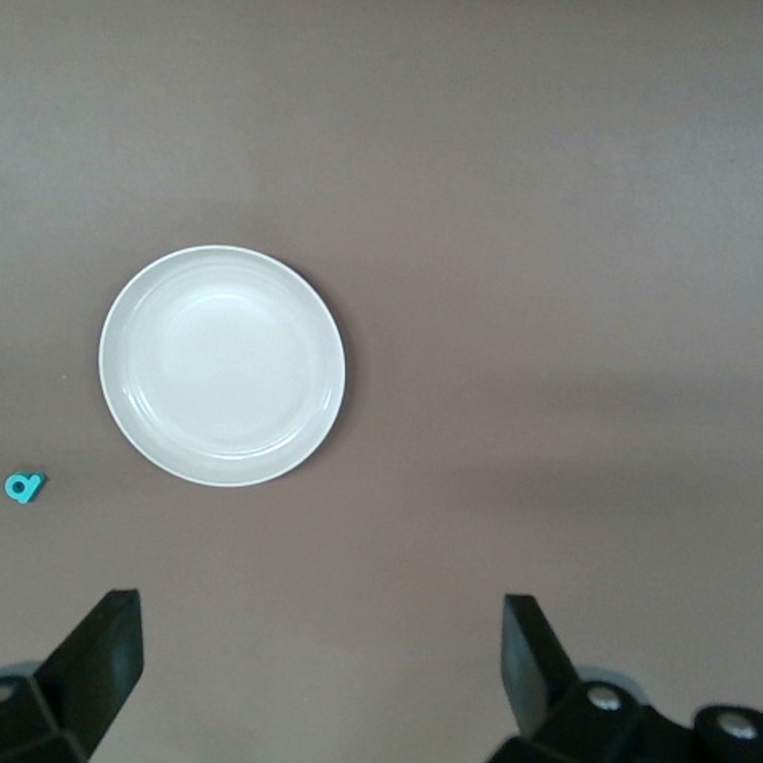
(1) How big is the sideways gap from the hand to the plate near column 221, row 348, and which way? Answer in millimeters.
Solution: Left: 107 millimetres.
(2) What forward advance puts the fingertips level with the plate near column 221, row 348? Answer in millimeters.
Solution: 356 millimetres.
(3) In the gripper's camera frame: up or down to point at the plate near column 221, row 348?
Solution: Up.
